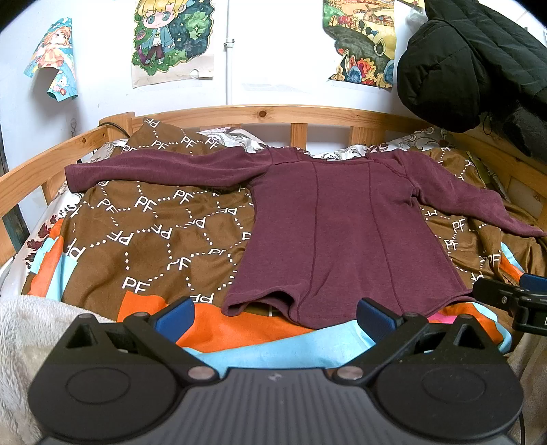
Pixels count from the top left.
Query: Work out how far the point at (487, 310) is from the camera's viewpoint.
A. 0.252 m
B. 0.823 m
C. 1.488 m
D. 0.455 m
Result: A
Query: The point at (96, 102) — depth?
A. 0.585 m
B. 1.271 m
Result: A
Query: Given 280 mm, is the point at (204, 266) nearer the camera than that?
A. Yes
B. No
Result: B
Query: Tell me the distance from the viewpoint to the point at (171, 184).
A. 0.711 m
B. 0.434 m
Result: B
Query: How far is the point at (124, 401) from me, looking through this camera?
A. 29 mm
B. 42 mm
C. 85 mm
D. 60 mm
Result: B
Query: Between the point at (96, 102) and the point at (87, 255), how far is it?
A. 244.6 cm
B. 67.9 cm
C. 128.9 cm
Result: B
